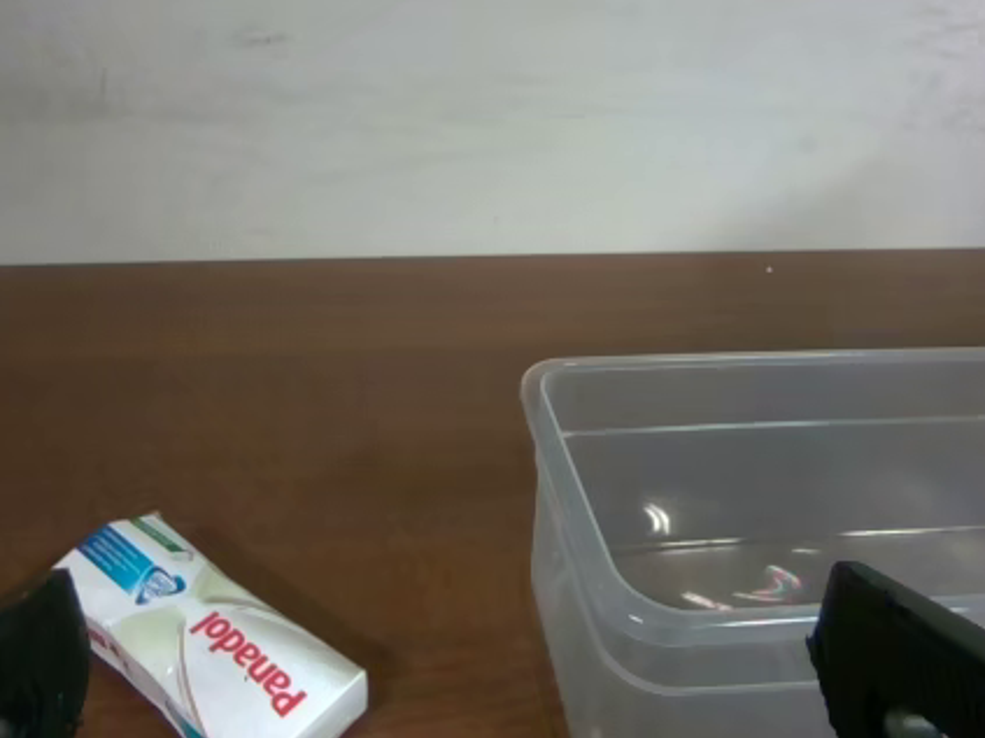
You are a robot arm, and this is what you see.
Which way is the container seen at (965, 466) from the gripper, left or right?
From what I can see, right.

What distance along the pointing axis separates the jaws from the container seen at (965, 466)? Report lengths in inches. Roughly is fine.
8 in or so.

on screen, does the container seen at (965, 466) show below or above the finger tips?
In the frame, the container seen at (965, 466) is above the finger tips.

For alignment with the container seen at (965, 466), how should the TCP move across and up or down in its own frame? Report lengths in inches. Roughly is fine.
Shift 9 in to the right and 5 in down.

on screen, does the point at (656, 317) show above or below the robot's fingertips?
The point at (656, 317) appears above the robot's fingertips in the shot.

